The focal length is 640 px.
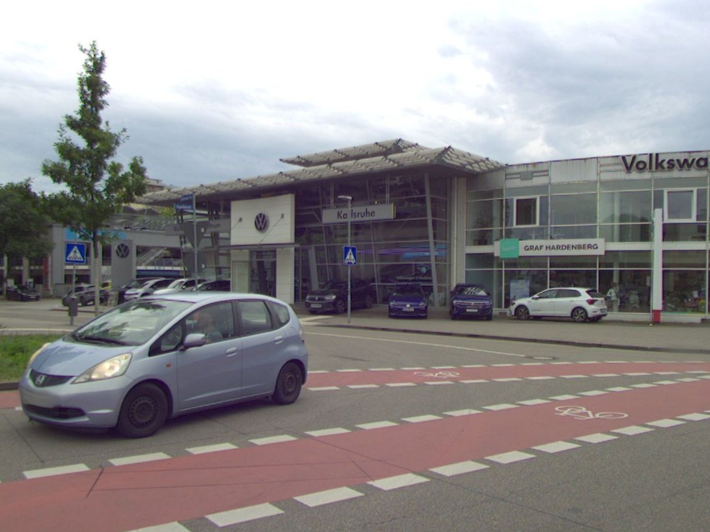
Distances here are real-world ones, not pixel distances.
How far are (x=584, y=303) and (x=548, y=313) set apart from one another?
1592 millimetres

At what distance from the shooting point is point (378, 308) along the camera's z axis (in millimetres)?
33517

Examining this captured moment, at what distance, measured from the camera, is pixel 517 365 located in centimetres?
1337

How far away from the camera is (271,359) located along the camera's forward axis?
27.1ft

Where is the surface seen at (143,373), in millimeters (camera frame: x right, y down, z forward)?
(-2196, 1066, 6461)

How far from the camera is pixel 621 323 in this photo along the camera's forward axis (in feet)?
86.9

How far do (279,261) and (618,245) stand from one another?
58.5 feet

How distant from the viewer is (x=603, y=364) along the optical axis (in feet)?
44.6

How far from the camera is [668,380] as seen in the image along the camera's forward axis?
11320 millimetres

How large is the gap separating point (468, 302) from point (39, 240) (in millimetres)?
46618

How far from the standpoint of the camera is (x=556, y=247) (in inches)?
1222

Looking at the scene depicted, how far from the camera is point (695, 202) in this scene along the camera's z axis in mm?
29165

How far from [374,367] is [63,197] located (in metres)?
8.21

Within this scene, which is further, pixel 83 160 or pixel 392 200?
pixel 392 200

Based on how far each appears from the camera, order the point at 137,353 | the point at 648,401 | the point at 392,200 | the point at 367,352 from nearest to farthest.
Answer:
the point at 137,353 → the point at 648,401 → the point at 367,352 → the point at 392,200

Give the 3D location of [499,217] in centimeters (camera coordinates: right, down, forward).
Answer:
(741, -241, 3382)

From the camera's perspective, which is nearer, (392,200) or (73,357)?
(73,357)

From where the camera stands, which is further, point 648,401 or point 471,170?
point 471,170

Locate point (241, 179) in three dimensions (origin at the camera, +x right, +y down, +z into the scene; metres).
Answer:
(-6.56, -4.79, 36.61)

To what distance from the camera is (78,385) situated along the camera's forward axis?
20.6ft

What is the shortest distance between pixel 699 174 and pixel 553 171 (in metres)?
6.06

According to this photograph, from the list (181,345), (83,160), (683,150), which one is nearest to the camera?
(181,345)

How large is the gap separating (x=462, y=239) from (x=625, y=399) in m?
25.0
